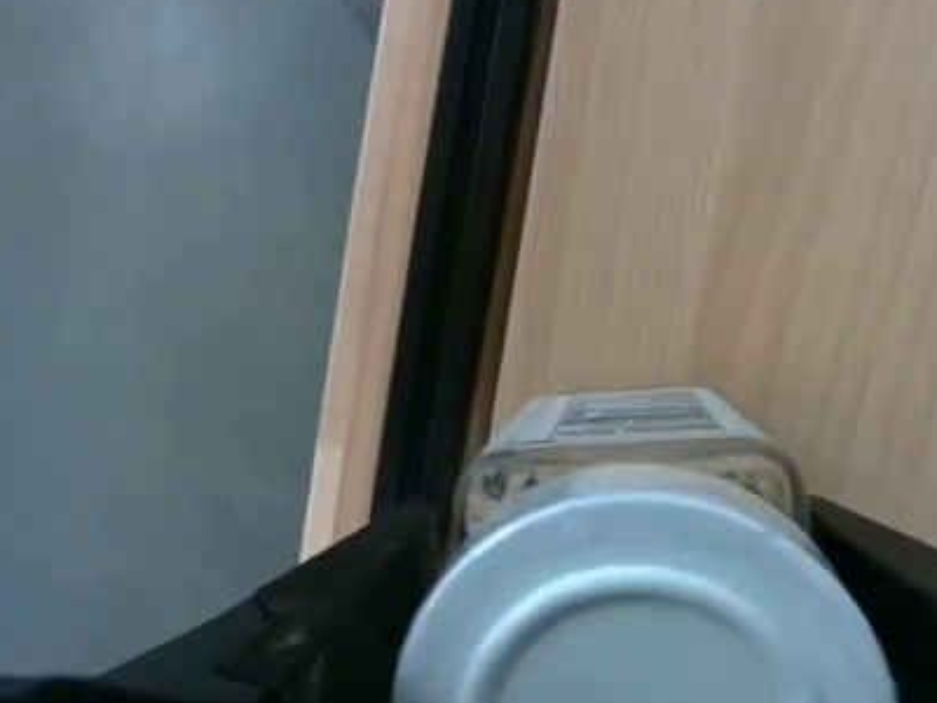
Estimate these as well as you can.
(1) Is moving up or moving down in the wrist cam view what aims the gripper at the shelf board at 914,205?
Solution: up
(2) Where does the shelf board at 914,205 sit laterally compared with the fingertips in centimeters?
Solution: 6.7 right
(3) What distance along the pointing axis separates the jaws from the shelf board at 914,205 in centimeters? Digits only.
Solution: 6.5
(4) What depth does the camera see the silver-white cap at 645,650 at in centimeters? Digits only.
Solution: 6.6
